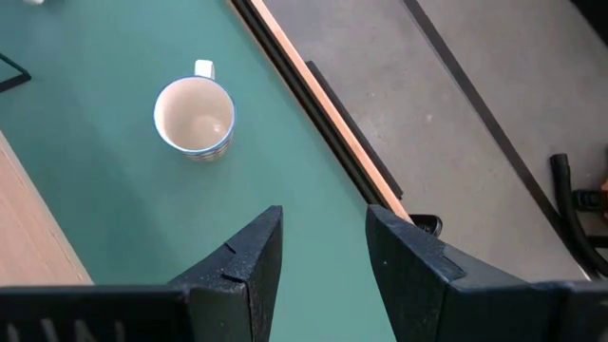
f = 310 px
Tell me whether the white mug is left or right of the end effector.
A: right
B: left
B
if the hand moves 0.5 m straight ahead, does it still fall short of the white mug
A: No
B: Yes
A
